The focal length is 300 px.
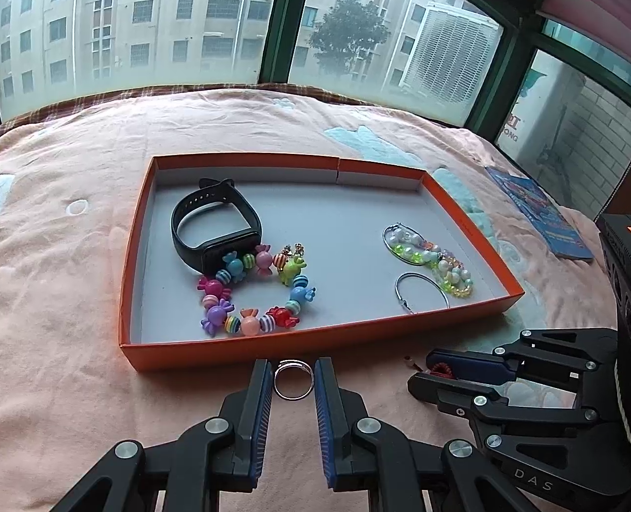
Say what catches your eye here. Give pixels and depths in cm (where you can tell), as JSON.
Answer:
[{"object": "black smart band", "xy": [216, 226]}, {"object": "orange tray", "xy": [138, 260], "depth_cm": 16.9}, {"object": "blue booklet", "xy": [540, 212], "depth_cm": 45.2}, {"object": "silver ring", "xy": [292, 386]}, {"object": "grey floor", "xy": [344, 242], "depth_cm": 24.8}]

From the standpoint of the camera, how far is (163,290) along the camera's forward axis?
0.573 feet

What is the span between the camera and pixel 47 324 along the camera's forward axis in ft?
0.43

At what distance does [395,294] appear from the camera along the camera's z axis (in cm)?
22.0

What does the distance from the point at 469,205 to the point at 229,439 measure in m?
0.41

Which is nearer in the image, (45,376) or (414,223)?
(45,376)

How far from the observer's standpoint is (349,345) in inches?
6.83

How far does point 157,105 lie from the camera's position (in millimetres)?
395

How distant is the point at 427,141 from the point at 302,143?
0.30m

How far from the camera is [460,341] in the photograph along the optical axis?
20.3cm

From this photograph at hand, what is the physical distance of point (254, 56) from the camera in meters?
0.48

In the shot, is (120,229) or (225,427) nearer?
(225,427)

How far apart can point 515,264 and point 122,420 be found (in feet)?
1.31

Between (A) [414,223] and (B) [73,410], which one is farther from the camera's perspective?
(A) [414,223]

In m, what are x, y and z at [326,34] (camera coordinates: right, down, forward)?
(0.031, -0.450, 0.491)

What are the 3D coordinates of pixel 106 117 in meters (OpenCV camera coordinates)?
(-0.309, -0.223, 0.345)

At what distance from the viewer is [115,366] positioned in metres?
0.13

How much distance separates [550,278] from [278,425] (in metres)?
0.38
